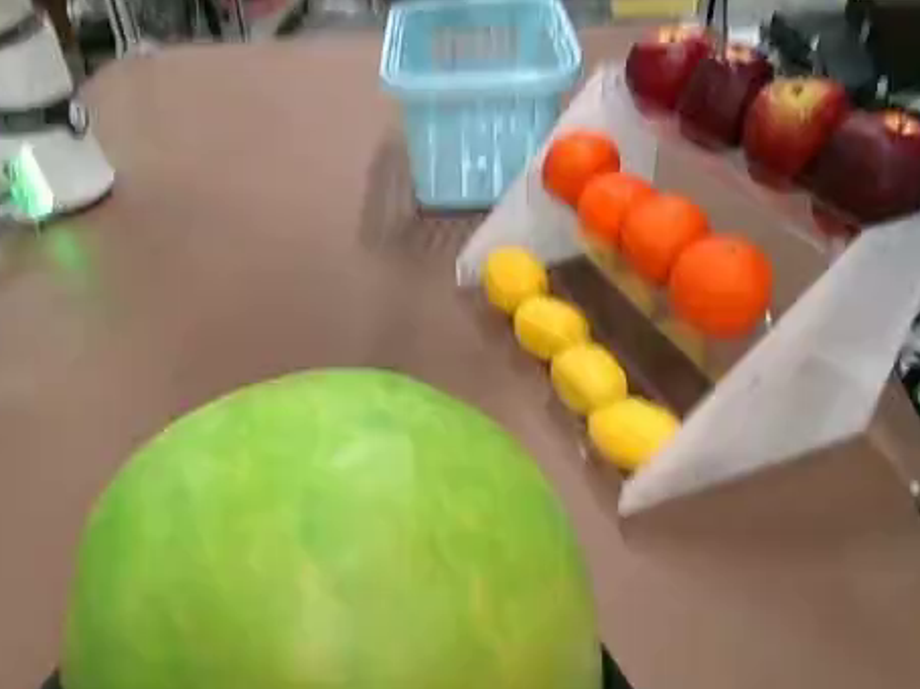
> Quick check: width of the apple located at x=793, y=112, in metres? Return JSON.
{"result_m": 0.066}
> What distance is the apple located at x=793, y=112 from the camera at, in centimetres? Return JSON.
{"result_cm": 56.9}
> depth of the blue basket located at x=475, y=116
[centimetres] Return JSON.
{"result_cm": 90.3}
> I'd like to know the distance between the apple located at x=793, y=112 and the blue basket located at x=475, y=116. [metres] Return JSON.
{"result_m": 0.400}
